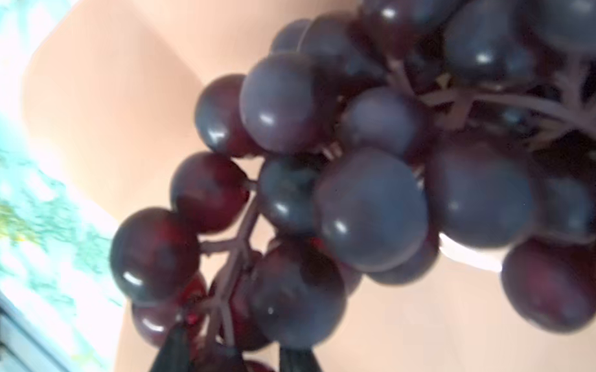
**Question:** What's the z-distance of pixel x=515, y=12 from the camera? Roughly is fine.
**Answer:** Around 0.08 meters.

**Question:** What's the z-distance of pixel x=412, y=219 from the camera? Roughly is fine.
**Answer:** Around 0.08 meters.

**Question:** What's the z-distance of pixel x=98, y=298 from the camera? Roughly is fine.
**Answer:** Around 0.25 meters.

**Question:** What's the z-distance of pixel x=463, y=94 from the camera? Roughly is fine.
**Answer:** Around 0.09 meters.

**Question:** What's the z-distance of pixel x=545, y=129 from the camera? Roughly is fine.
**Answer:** Around 0.10 meters.

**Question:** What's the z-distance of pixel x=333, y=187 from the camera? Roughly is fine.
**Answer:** Around 0.08 meters.

